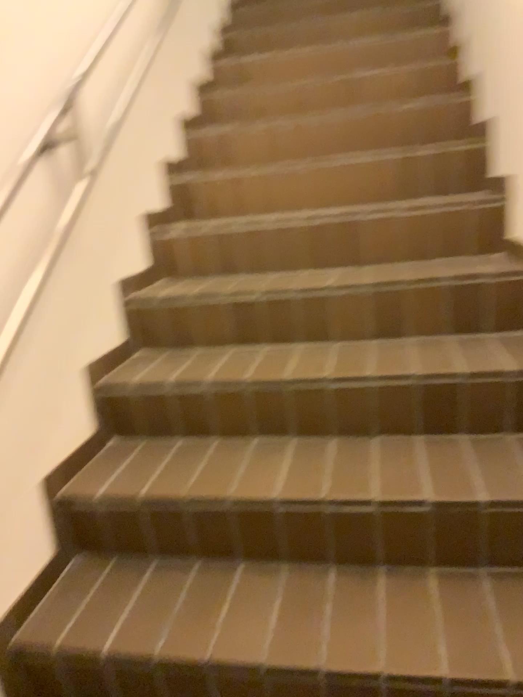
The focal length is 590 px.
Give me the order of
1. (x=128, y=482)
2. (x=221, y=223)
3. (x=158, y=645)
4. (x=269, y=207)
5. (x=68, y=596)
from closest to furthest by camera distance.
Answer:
(x=158, y=645), (x=68, y=596), (x=128, y=482), (x=221, y=223), (x=269, y=207)

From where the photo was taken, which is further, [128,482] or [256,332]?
[256,332]

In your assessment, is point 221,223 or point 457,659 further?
point 221,223

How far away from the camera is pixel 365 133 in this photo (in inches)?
88.1

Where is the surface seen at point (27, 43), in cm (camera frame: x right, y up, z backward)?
(-54, 69, -135)

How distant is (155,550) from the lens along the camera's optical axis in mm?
1380

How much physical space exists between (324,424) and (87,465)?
2.02 feet

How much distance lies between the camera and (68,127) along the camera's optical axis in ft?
4.95

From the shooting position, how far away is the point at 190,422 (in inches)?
62.8

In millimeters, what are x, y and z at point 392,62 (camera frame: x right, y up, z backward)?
(591, 1247, -2625)

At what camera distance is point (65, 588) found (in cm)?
132

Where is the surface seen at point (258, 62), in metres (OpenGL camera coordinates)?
(-0.01, 1.37, -2.88)

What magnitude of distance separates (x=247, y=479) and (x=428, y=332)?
688mm

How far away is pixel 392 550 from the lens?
126 cm

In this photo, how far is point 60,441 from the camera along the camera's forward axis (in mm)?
1403

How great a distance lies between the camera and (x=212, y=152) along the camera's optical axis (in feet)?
8.25

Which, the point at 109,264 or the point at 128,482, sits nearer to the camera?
the point at 128,482

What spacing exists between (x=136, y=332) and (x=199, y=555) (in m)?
0.74

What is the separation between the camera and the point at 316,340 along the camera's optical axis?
5.71 ft

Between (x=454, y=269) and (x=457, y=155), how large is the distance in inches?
22.8

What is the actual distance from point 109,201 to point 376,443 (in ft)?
3.36

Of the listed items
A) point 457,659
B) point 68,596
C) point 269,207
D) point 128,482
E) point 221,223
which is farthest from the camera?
point 269,207

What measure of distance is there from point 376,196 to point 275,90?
3.15 feet
